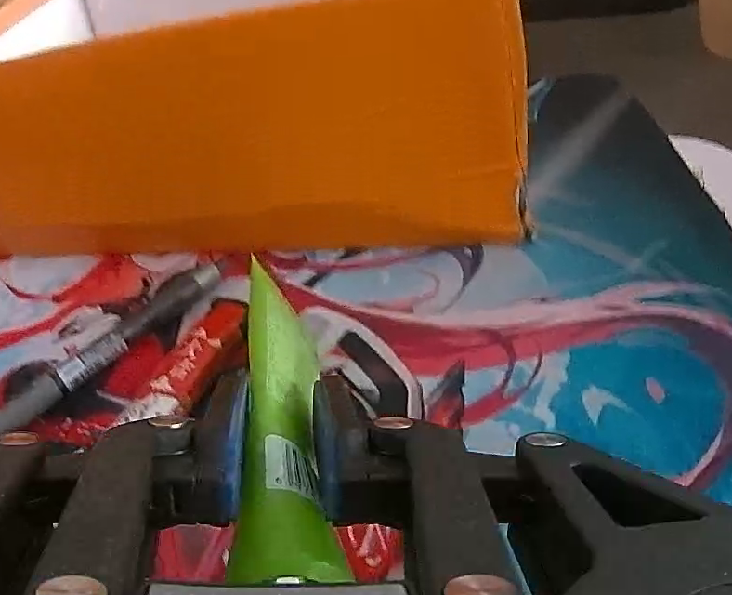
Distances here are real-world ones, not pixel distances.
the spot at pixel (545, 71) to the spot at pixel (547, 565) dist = 0.356 m
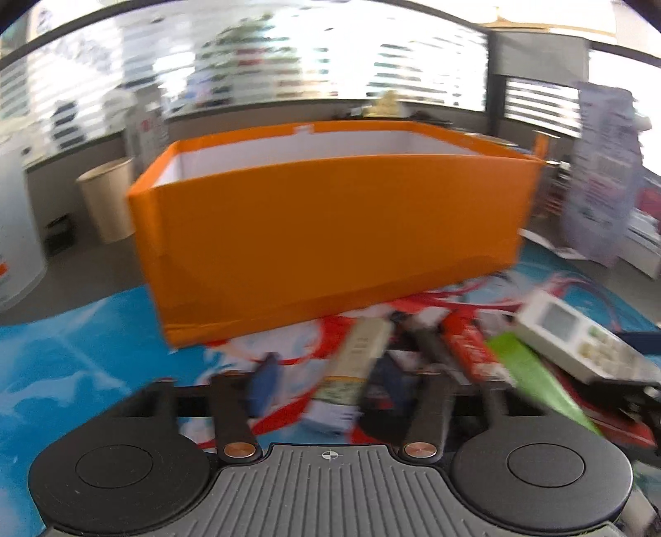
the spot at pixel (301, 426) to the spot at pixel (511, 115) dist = 0.735 m
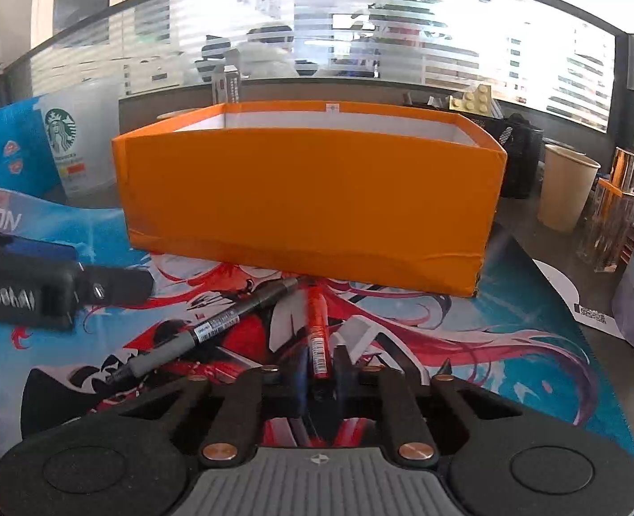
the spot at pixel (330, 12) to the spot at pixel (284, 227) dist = 0.430 m
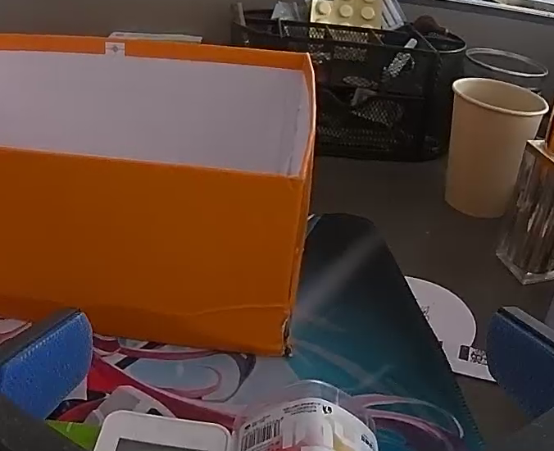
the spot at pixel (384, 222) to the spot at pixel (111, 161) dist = 0.242 m
